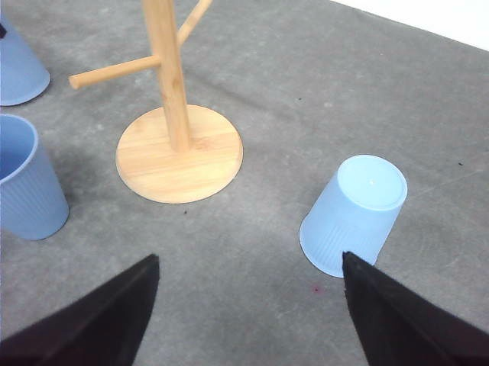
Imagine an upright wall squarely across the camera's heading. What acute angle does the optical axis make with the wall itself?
35°.

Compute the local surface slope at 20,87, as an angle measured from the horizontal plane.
82°.

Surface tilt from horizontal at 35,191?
84°.

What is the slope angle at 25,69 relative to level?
81°.

